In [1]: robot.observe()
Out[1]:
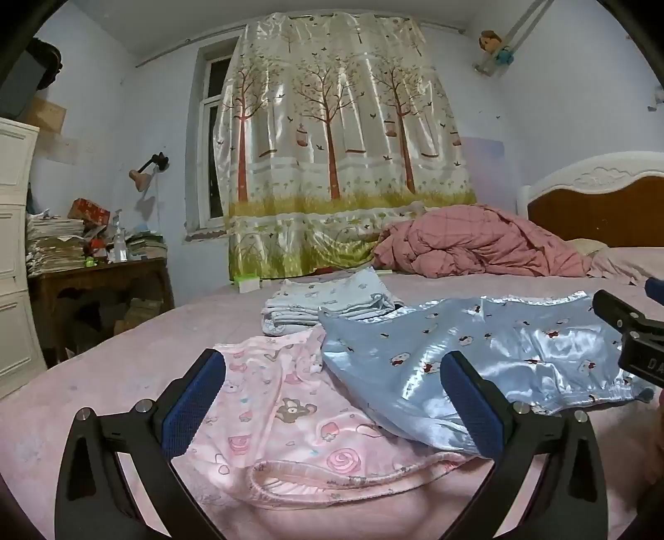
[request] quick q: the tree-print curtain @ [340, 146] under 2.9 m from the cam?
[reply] yes
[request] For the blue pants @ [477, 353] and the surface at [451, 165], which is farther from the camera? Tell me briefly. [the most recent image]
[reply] Looks like the surface at [451, 165].
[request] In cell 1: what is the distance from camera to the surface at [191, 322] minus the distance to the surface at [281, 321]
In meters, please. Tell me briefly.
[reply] By about 0.15 m.
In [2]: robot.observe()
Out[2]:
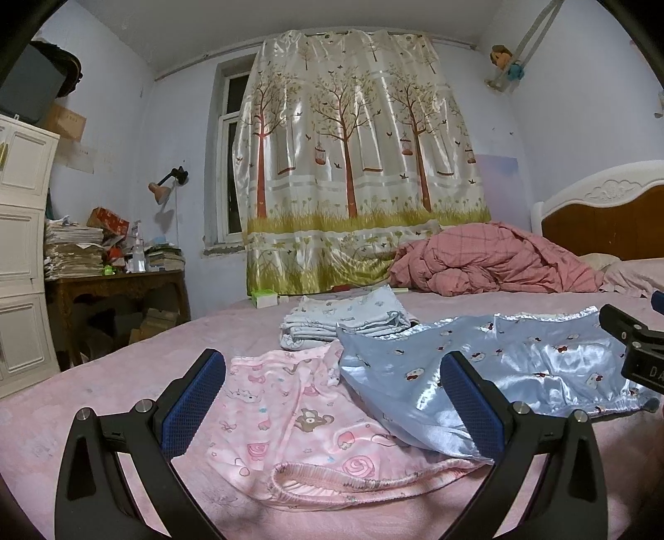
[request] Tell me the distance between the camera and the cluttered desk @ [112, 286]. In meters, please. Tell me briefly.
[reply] Roughly 0.83 m from the viewpoint.
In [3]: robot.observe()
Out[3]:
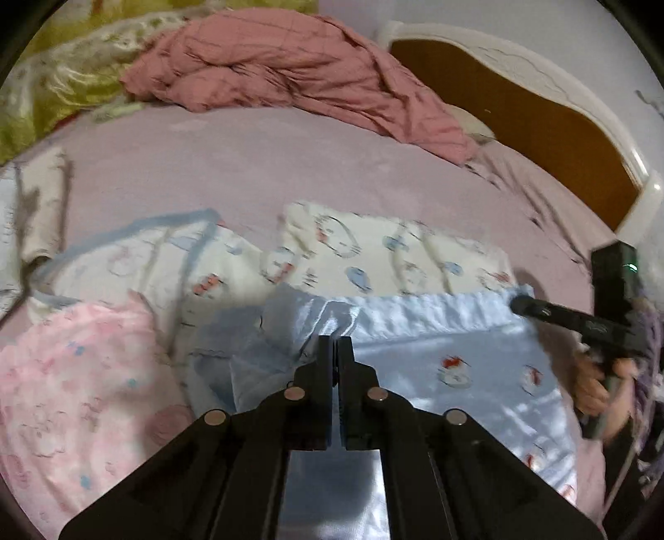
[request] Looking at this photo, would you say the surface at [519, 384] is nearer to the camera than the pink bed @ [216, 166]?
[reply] yes
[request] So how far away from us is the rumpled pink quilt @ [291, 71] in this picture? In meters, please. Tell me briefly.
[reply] About 0.48 m.
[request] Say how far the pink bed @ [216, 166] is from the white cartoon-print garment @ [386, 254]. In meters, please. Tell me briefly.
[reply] That's roughly 0.24 m.
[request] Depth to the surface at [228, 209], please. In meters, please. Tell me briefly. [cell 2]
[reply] Around 1.60 m.
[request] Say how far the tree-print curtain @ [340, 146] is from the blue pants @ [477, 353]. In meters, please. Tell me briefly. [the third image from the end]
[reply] Around 1.35 m.
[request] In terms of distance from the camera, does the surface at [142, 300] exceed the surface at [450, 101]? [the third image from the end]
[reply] no
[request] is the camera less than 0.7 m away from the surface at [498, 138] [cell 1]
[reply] no
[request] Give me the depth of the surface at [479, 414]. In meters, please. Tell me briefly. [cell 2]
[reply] Maybe 0.07 m.
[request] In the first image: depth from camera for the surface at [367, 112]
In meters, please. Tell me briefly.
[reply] 1.22 m or so.
